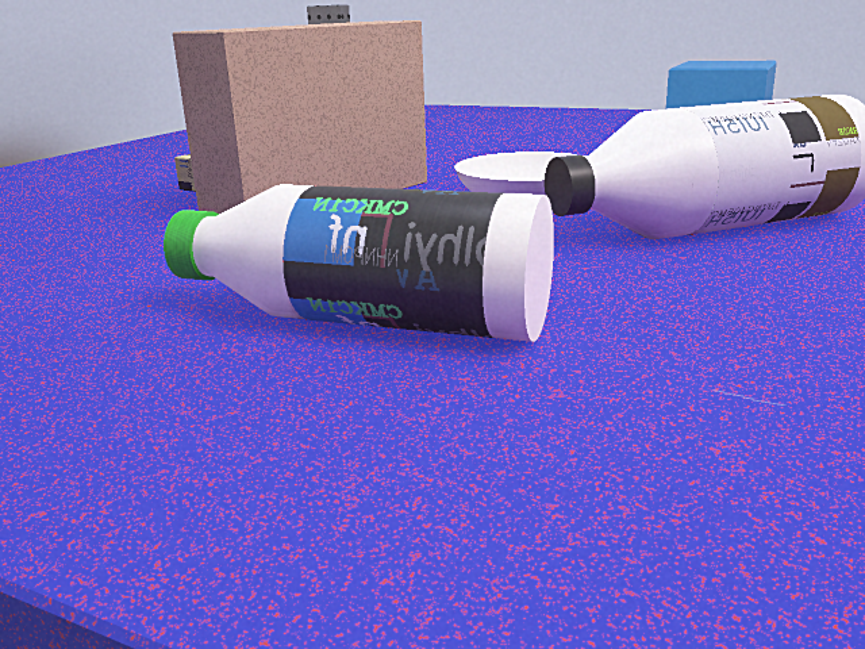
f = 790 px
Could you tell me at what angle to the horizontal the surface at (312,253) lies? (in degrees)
72
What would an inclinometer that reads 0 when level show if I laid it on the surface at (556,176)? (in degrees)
90
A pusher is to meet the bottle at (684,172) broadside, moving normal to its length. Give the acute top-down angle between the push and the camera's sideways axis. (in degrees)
71
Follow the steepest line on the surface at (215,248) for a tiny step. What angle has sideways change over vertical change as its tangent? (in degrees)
15
